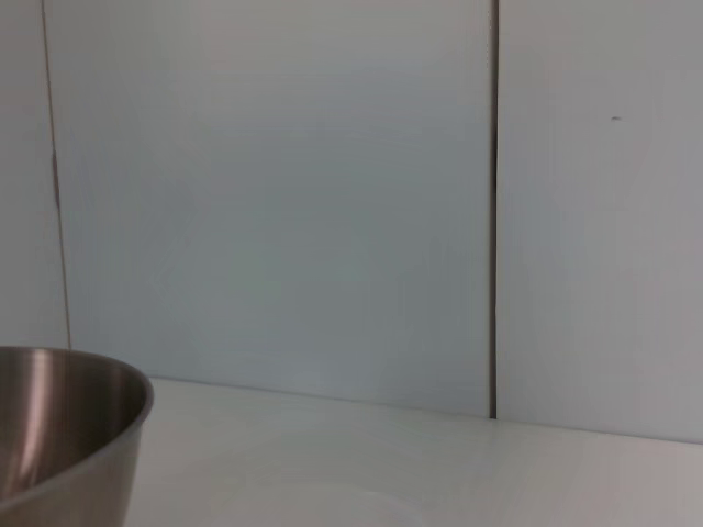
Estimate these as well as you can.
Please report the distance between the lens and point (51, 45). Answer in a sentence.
Along the camera's viewing axis, point (51, 45) is 58.3 centimeters out.
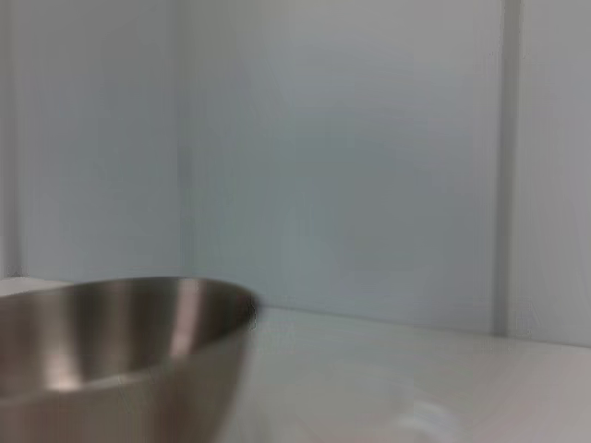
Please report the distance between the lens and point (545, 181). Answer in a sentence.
Along the camera's viewing axis, point (545, 181) is 49.2 centimeters out.
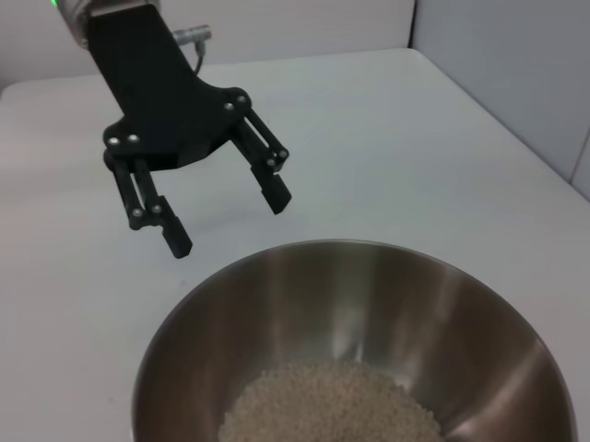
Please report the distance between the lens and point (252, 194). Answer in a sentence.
Along the camera's viewing axis, point (252, 194) is 56.6 centimeters out.
